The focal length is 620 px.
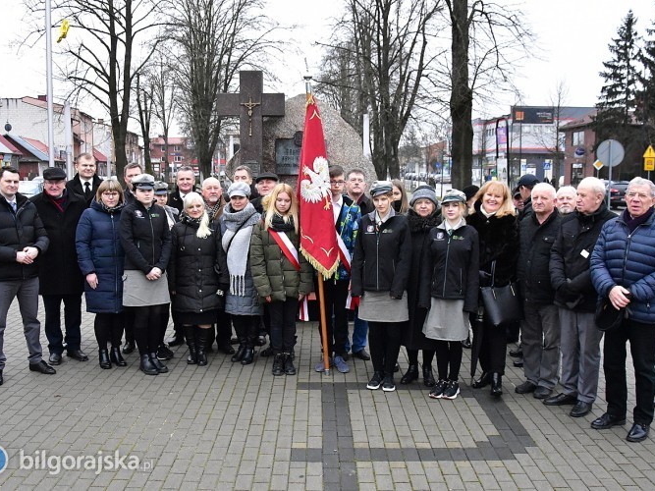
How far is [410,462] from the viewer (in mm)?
4402

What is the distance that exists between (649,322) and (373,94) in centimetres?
2239

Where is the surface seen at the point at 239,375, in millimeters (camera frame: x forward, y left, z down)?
(6393, 898, 1325)

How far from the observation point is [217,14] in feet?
114

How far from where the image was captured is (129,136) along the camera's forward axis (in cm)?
6772

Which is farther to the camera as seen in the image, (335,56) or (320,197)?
(335,56)

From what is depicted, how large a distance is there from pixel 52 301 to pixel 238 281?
198 cm

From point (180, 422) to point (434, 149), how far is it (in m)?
60.1

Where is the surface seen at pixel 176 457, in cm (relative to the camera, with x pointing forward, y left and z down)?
(448, 107, 151)

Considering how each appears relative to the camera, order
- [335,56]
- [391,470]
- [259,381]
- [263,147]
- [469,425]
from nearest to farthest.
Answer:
[391,470], [469,425], [259,381], [263,147], [335,56]

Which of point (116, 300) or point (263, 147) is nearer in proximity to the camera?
point (116, 300)

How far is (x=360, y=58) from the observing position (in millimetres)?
28414

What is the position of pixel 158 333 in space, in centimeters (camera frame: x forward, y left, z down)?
(660, 176, 92)

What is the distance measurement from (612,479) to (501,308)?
69.3 inches

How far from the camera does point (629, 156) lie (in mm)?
52649

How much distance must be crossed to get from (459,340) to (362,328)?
5.78 feet

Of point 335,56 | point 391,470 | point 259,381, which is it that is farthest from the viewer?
point 335,56

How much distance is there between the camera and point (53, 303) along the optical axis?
22.1 feet

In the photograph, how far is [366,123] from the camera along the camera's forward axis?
700 inches

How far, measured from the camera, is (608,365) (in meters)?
4.94

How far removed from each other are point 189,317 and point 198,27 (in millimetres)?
29857

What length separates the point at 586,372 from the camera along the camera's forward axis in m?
5.22

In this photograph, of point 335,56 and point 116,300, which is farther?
point 335,56
